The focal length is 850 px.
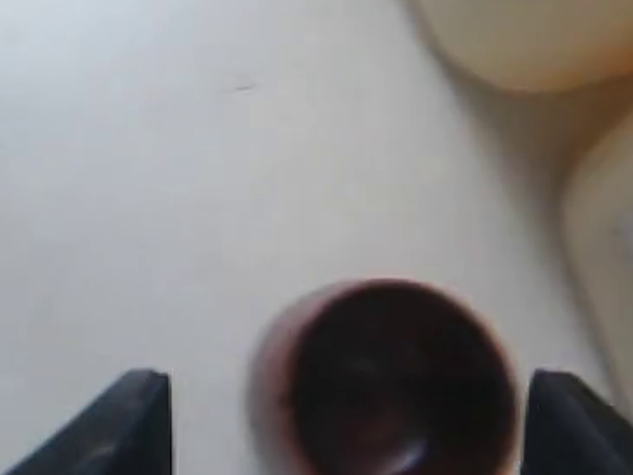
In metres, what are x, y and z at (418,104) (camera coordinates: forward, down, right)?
(0.332, -0.052, 0.040)

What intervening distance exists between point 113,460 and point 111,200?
217 millimetres

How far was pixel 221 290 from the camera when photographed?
0.301 m

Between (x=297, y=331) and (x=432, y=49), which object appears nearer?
(x=297, y=331)

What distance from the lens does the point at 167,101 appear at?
313 mm

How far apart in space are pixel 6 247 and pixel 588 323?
0.210 m

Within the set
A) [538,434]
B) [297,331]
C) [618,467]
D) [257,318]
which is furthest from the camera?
[257,318]

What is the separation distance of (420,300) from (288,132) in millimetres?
88

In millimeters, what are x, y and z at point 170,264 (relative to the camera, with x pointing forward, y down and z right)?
(300, 9, -50)

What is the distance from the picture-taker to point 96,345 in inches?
11.40

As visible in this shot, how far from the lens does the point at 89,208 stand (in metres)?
0.299

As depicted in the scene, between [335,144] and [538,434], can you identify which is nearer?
[538,434]

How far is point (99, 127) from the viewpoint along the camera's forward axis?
306 mm

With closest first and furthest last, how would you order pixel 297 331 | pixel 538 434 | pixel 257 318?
pixel 538 434 < pixel 297 331 < pixel 257 318

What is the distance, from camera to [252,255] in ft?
1.004

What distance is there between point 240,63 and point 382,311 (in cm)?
11.1

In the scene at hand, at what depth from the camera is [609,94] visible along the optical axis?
34.1 cm

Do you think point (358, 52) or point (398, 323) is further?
point (358, 52)

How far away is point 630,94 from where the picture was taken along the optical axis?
0.342 m

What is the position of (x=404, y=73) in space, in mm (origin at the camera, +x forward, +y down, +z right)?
(334, -65, 35)

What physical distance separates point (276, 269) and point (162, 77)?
0.082m

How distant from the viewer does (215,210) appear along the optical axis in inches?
12.10

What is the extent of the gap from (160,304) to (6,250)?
0.053 m
